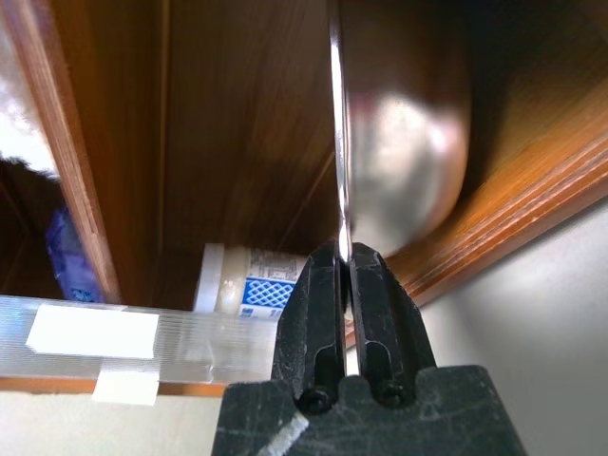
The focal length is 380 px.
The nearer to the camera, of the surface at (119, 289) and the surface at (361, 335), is the surface at (361, 335).
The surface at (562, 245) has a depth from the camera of 4.5 inches.
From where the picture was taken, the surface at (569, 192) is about 4.3 inches away.
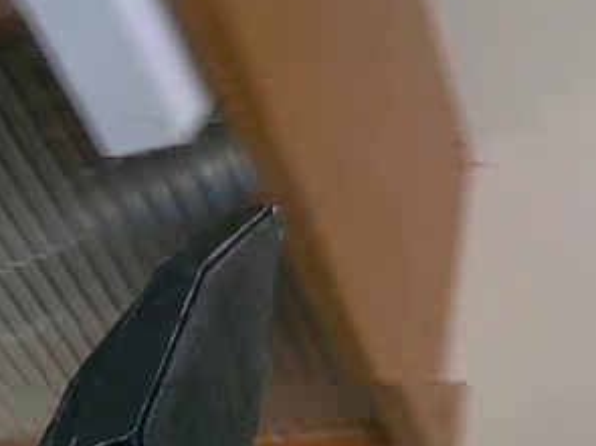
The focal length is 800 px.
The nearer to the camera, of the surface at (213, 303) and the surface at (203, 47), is the surface at (213, 303).
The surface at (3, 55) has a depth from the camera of 7.1 inches.
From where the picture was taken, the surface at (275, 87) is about 6.3 inches away.
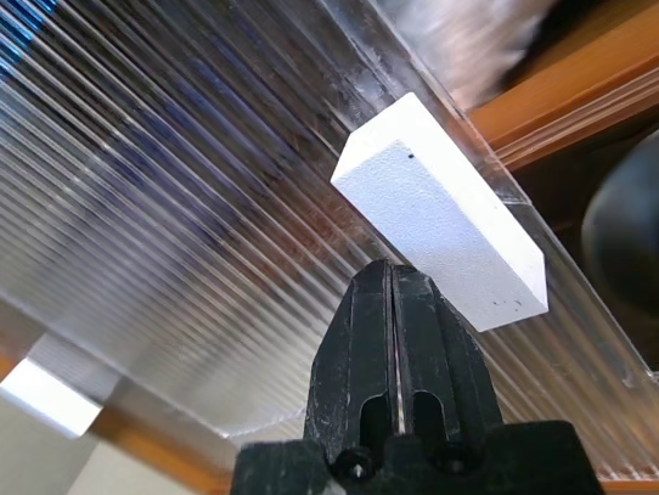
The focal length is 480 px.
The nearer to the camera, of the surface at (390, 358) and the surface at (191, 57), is the surface at (390, 358).
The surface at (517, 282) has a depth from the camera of 4.2 inches.
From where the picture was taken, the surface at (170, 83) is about 5.6 inches away.
